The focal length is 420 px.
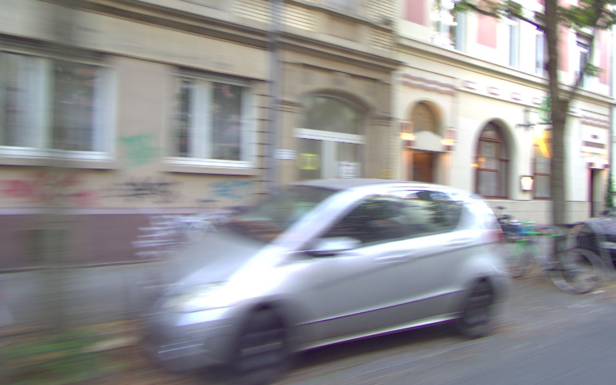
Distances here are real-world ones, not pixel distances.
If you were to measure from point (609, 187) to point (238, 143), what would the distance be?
1572 cm

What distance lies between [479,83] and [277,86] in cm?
701

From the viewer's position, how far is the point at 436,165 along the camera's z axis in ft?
38.1

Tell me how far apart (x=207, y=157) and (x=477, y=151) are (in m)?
8.71

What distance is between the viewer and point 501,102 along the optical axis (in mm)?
13024

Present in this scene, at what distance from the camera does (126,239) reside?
6.86 metres

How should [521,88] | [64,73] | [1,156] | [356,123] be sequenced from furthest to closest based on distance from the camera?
1. [521,88]
2. [356,123]
3. [1,156]
4. [64,73]

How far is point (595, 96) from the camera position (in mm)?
16358

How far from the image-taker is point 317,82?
29.7 feet

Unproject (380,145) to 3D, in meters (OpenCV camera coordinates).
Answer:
(1.71, -1.08, 10.03)

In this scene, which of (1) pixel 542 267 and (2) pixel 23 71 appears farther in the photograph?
(1) pixel 542 267

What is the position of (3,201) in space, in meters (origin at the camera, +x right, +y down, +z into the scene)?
(-4.54, 0.14, 5.92)

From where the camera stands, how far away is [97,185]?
6.66 meters

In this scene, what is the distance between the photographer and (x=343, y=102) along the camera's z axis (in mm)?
11361

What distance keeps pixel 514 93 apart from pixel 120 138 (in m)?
11.7

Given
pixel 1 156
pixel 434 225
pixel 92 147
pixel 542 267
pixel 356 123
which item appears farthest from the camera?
pixel 356 123

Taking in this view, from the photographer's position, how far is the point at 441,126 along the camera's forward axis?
1161 centimetres

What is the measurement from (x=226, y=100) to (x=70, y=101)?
17.9 feet

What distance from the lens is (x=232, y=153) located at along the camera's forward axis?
8220 mm

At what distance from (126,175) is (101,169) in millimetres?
406

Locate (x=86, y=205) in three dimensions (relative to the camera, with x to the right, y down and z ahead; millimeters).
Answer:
(-3581, 206, 6519)

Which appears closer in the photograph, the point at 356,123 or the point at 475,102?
the point at 356,123

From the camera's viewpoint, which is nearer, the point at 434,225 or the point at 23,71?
the point at 434,225
